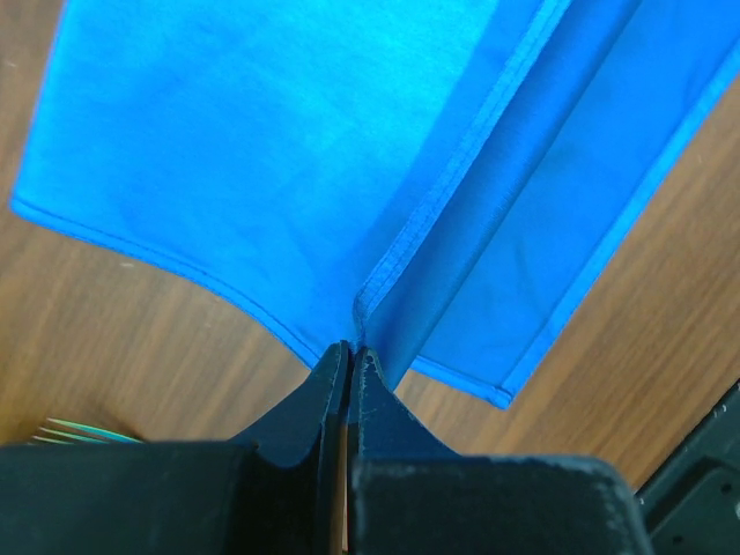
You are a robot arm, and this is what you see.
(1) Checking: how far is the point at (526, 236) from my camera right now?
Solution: 20.9 cm
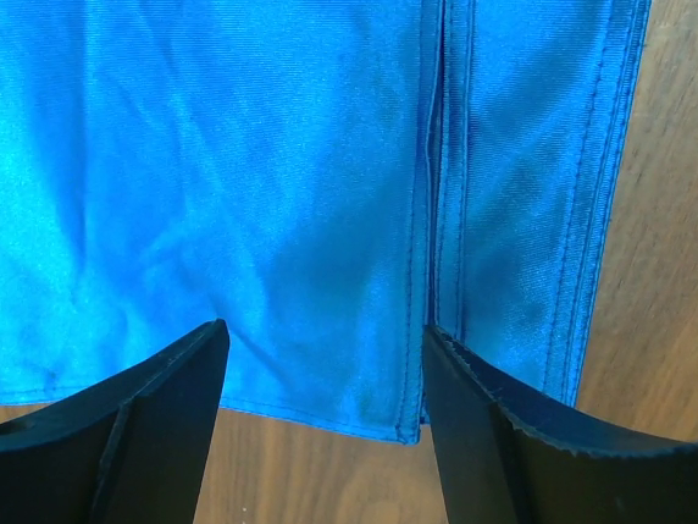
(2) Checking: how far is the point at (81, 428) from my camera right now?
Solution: 6.9 cm
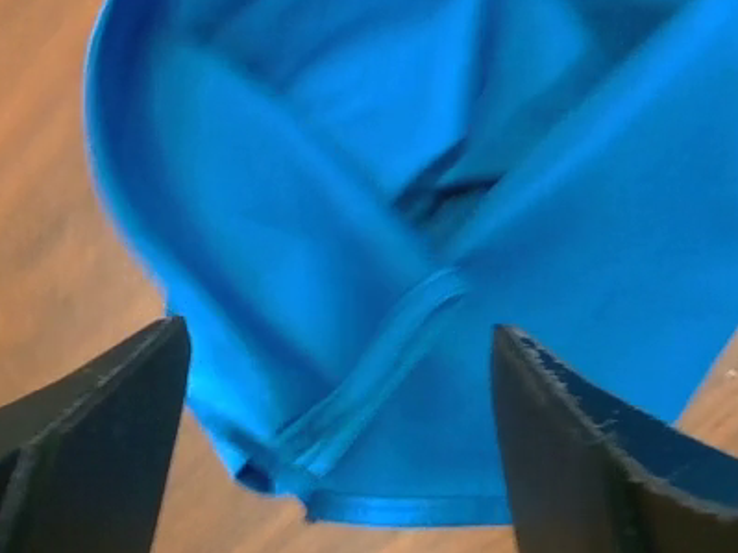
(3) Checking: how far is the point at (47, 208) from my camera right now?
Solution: 29.0 cm
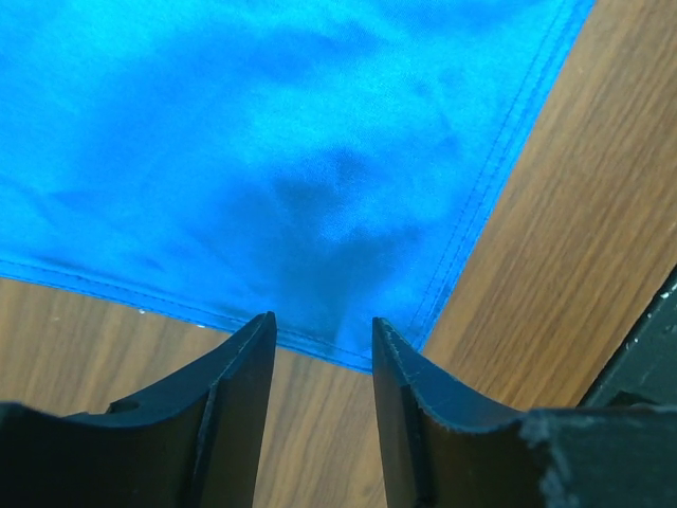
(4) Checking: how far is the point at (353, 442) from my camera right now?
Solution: 21.1 cm
